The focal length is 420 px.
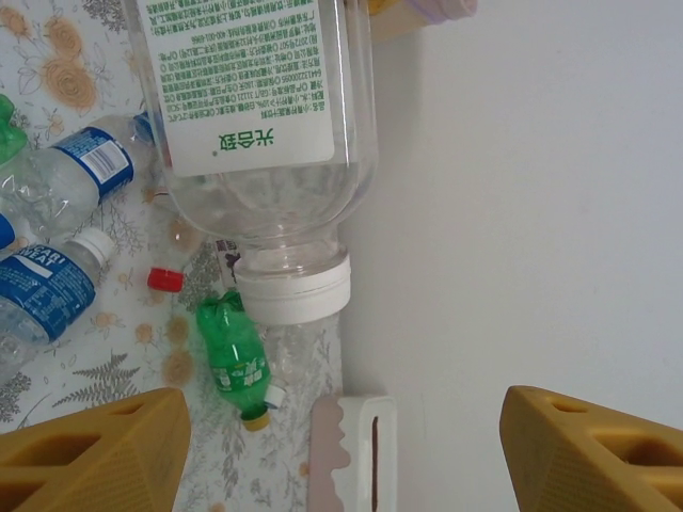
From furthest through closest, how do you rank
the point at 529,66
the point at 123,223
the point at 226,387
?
the point at 529,66 → the point at 226,387 → the point at 123,223

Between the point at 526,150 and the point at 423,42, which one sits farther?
the point at 423,42

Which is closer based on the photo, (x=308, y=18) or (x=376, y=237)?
(x=308, y=18)

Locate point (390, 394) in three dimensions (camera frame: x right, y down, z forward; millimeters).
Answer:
(82, 240, 723)

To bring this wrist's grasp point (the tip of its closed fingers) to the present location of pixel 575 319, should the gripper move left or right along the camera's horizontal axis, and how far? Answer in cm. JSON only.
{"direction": "right", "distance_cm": 33.0}

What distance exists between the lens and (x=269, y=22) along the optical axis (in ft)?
0.37

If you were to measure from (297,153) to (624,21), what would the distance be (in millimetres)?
708

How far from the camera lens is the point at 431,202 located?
0.72m

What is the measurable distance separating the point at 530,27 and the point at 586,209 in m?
0.31

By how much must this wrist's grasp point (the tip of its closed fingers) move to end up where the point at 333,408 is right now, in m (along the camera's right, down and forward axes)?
(-0.014, 0.188, 0.517)

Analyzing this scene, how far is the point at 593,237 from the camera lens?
23.28 inches

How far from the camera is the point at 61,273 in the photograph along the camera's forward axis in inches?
11.66

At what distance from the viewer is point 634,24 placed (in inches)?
23.40

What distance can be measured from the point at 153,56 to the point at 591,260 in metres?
0.62

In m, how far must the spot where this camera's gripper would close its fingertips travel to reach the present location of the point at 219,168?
0.08

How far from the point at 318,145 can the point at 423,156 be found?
0.65 meters

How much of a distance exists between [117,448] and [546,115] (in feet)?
2.34

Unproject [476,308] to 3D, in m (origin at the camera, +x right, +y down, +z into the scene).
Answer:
(0.211, 0.085, 0.663)

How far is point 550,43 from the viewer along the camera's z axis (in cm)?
65.0

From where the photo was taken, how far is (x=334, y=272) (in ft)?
0.46

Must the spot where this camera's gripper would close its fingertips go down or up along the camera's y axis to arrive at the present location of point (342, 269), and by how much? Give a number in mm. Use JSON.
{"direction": "up", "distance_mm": 29}

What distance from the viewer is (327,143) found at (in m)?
0.12

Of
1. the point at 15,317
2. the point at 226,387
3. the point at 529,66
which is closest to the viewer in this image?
the point at 15,317

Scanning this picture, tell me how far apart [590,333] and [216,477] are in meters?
0.52

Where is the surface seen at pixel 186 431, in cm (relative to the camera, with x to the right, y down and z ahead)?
(-3.5, 4.0, 9.4)

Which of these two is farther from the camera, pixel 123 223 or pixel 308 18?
pixel 123 223

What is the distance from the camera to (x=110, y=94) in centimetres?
40.8
